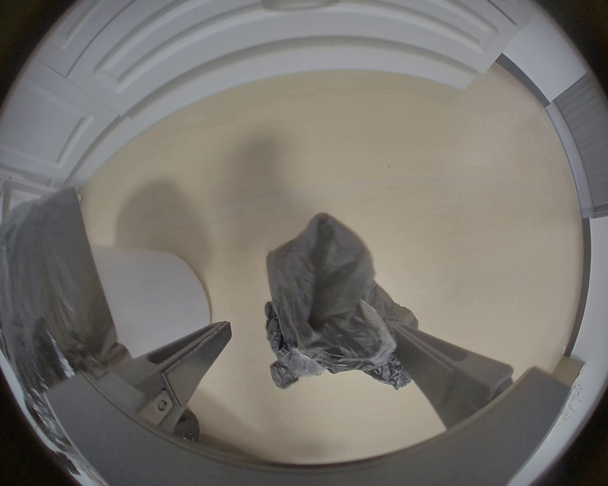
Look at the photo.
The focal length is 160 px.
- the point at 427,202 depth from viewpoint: 20 centimeters
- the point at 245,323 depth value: 21 centimeters
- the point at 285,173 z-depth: 22 centimeters
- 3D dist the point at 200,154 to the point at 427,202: 37 centimeters
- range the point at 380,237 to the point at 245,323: 22 centimeters
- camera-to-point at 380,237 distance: 21 centimeters
